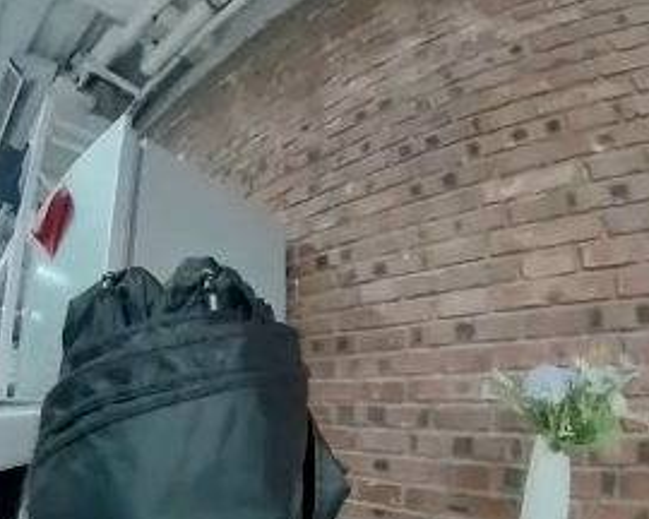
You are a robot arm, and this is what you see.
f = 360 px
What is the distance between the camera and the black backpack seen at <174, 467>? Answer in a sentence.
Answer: In camera coordinates, the black backpack seen at <174, 467> has a depth of 61 millimetres.
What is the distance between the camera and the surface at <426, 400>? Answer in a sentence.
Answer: In camera coordinates, the surface at <426, 400> has a depth of 801 millimetres.
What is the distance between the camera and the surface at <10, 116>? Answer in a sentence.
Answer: In camera coordinates, the surface at <10, 116> has a depth of 1649 millimetres.
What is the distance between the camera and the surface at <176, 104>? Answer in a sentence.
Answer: In camera coordinates, the surface at <176, 104> has a depth of 1856 millimetres.
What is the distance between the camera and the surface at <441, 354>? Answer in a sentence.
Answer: In camera coordinates, the surface at <441, 354> has a depth of 822 millimetres.
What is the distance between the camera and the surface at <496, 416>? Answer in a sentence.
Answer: In camera coordinates, the surface at <496, 416> has a depth of 719 millimetres.
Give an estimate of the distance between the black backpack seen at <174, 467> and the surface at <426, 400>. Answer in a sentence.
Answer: The black backpack seen at <174, 467> and the surface at <426, 400> sit about 825 millimetres from each other.
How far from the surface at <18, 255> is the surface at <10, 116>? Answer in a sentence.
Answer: From the surface at <10, 116> to the surface at <18, 255> it is 1510 millimetres.
